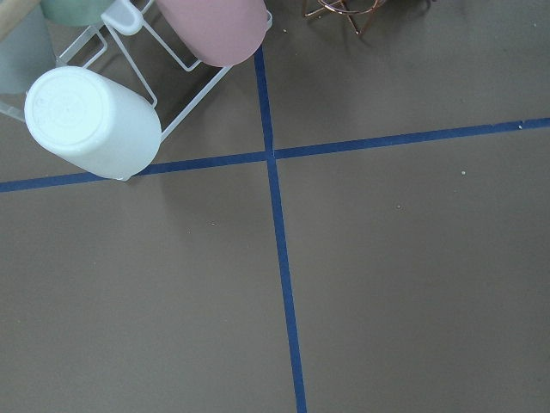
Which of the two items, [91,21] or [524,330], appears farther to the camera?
[524,330]

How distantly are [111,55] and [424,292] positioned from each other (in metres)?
0.41

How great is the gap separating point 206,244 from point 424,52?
30.3 cm

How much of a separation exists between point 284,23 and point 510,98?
0.820ft

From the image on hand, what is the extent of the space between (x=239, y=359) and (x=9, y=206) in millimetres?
285

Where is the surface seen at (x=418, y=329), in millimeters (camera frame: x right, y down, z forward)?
(149, 125, 414)

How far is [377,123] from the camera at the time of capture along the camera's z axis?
0.42 meters

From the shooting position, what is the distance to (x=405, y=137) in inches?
16.44

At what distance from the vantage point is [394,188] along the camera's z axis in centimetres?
41.6

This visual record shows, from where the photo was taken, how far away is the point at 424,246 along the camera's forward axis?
1.364 ft

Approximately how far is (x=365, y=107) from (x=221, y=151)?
0.16 meters

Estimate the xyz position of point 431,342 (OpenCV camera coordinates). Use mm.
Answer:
(162, 138, 414)

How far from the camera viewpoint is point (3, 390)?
0.41 m

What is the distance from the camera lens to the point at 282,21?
16.47 inches

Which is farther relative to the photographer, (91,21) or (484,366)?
(484,366)

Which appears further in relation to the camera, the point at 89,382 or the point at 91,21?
the point at 89,382

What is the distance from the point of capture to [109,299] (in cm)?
41.1

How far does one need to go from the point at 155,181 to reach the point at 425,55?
1.022ft

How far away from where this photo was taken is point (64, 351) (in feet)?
1.34

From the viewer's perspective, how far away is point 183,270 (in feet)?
1.35

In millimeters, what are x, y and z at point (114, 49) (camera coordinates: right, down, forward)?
(-167, -165, 415)
